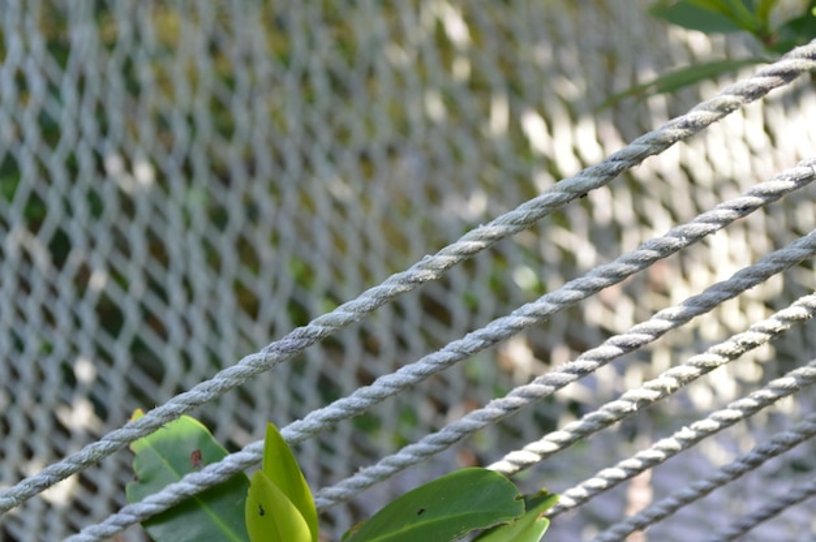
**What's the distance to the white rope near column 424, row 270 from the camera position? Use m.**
Along the camera's viewing axis, the white rope near column 424, row 270 is 0.691 m out.

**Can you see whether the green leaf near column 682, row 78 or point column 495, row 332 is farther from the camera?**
For the green leaf near column 682, row 78 versus point column 495, row 332, the deeper object is the green leaf near column 682, row 78.

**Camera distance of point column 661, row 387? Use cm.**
The distance between the lens and point column 661, row 387 is 71.4 cm.

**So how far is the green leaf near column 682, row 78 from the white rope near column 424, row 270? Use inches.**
The straight-line distance between the green leaf near column 682, row 78 and the white rope near column 424, row 270 is 9.8 in.

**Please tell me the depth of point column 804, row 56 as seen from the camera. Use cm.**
Point column 804, row 56 lies at roughly 67.8 cm from the camera.

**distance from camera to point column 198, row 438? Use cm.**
The estimated depth of point column 198, row 438 from the camera is 75.3 cm.

